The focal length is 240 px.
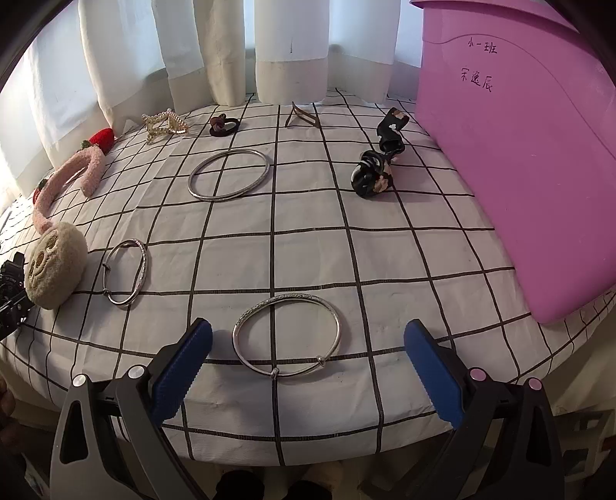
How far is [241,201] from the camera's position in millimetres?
163

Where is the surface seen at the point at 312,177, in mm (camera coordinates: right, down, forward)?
(2, -66, 177)

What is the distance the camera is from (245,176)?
0.179 m

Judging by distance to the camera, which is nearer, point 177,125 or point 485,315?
point 485,315

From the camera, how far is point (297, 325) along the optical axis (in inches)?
4.51

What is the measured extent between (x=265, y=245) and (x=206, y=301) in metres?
0.048

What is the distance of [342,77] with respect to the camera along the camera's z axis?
295 mm

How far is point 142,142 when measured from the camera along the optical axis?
9.44 inches

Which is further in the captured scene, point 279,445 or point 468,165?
point 468,165

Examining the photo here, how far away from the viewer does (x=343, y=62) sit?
0.272 m

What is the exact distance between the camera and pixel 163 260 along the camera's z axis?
0.441 feet

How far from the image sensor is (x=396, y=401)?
0.302 ft

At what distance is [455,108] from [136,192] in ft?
1.026

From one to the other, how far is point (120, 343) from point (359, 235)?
0.538ft

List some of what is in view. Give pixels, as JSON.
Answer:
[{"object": "thin silver bangle", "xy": [286, 332]}]

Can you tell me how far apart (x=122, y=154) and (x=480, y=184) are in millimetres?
419

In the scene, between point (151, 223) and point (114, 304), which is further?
point (151, 223)

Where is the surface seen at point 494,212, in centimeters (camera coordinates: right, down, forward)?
(14.8, -4.0, 14.5)
